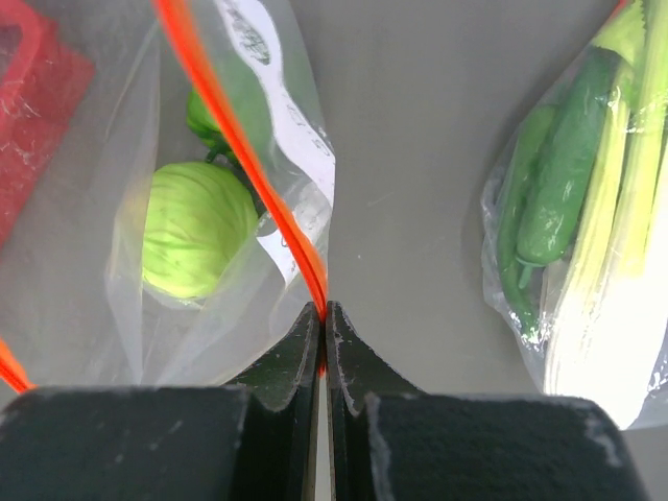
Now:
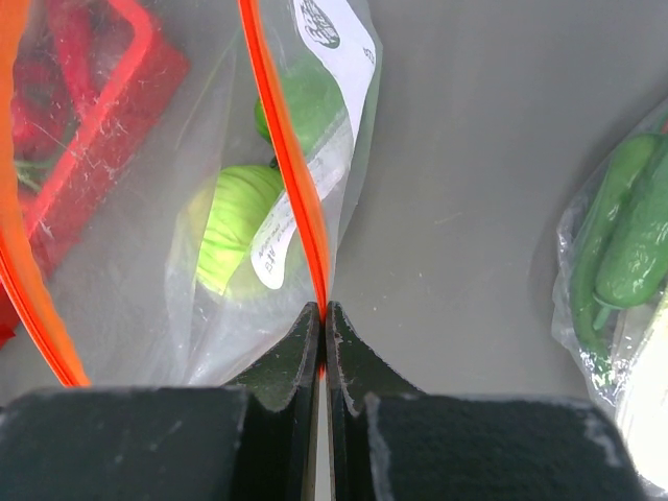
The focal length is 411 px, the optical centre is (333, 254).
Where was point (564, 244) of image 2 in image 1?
[487, 214]
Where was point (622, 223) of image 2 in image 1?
[533, 186]
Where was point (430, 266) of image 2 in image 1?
[367, 247]
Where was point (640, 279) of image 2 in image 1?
[553, 235]
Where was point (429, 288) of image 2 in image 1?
[368, 269]
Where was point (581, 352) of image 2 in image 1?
[511, 312]
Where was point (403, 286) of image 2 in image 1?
[343, 270]
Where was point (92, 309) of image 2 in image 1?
[26, 327]
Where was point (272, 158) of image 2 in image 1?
[207, 154]
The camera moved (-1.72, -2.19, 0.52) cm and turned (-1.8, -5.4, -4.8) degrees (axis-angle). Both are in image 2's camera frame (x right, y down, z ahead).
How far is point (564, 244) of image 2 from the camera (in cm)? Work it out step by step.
Same point in image 1: (487, 214)
Lens distortion: small
Without the rotation = (487, 214) rotated by (1.8, 5.4, 4.8) degrees = (537, 214)
Shift in y = 214 − 244 = -30 px
Pixels from centre = 214 − 254 = -40 px
Depth = (focal length × move down − pixels from centre × move ahead) ÷ shift = (411 × (-2.19) − (-40) × 0.52) ÷ (-30) = (-900.09 − (-20.8)) ÷ (-30) = -879.29 ÷ (-30) = 29.3 cm
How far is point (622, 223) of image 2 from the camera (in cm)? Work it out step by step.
Same point in image 1: (533, 186)
Lens distortion: small
Without the rotation = (533, 186) rotated by (1.8, 5.4, 4.8) degrees = (591, 188)
Shift in y = 188 − 223 = -35 px
Pixels from centre = 188 − 254 = -66 px
Depth = (focal length × move down − pixels from centre × move ahead) ÷ shift = (411 × (-2.19) − (-66) × 0.52) ÷ (-35) = (-900.09 − (-34.32)) ÷ (-35) = -865.77 ÷ (-35) = 24.7 cm
